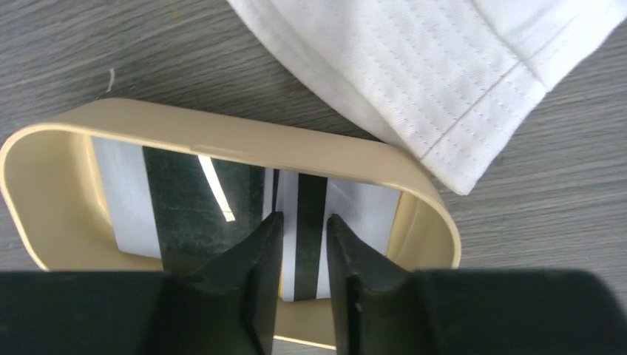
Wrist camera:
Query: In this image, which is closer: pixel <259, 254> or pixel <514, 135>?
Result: Pixel <259, 254>.
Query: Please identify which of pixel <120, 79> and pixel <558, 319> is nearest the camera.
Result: Pixel <558, 319>.
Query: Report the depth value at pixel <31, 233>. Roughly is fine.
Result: Approx. 142 millimeters.
